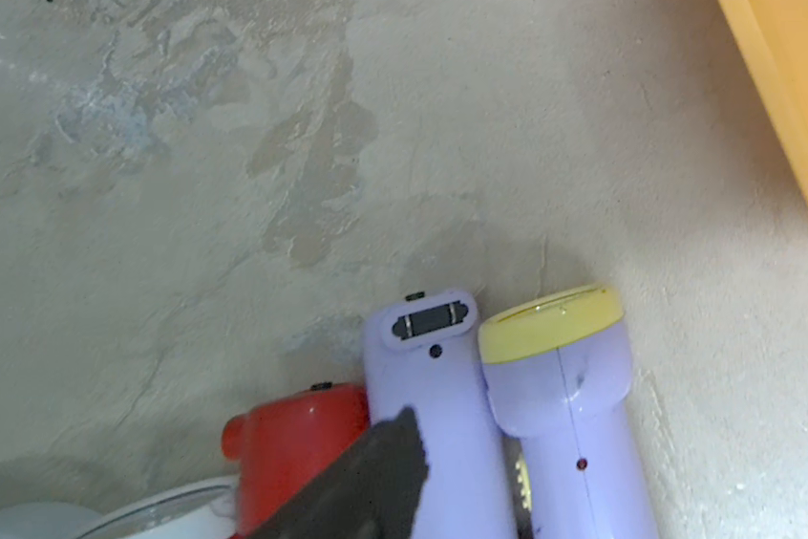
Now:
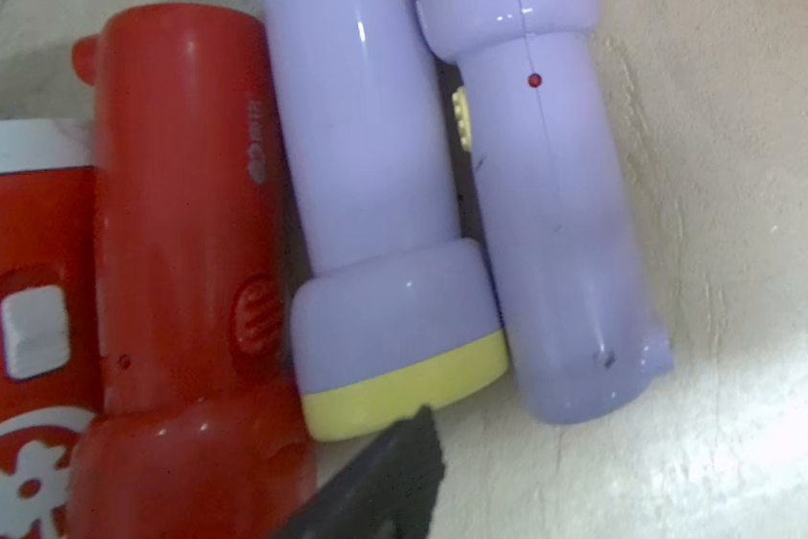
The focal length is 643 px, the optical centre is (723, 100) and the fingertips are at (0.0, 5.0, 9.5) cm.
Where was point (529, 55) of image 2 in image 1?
[577, 440]
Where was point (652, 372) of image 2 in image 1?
out of view
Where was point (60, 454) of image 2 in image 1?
out of view
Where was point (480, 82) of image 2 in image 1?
[539, 462]
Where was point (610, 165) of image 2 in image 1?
[647, 534]
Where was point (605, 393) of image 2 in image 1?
out of view
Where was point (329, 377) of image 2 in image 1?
out of view
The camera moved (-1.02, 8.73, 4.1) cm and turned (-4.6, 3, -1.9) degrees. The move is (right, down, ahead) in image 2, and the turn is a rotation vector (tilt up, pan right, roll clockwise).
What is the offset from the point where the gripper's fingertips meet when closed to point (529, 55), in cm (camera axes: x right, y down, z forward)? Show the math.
Same point in image 1: (577, 440)
Lens distortion: small, but non-square pixels can throw off triangulation
Depth by eye: about 15.2 cm
Right of the camera = (x - centre x) * depth / focal length = (529 - 723) * 15.2 / 643 = -4.6 cm
Down from the camera = (y - centre y) * depth / focal length = (55 - 100) * 15.2 / 643 = -1.1 cm
Offset = (right, down, depth) - fingertips = (-4.6, -1.1, 15.2) - (0.0, 5.0, 9.5) = (-4.6, -6.1, 5.7) cm
Would the fingertips close on that exact spot? no
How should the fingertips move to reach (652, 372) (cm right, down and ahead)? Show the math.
Same point in image 1: out of view, so can't triangulate
Depth by eye: about 15.5 cm
Right of the camera: about -1.7 cm
Down from the camera: about 6.2 cm
Offset = (right, down, depth) - fingertips = (-1.7, 6.2, 15.5) - (0.0, 5.0, 9.5) = (-1.7, 1.2, 6.0) cm
Would the fingertips close on that exact spot? no
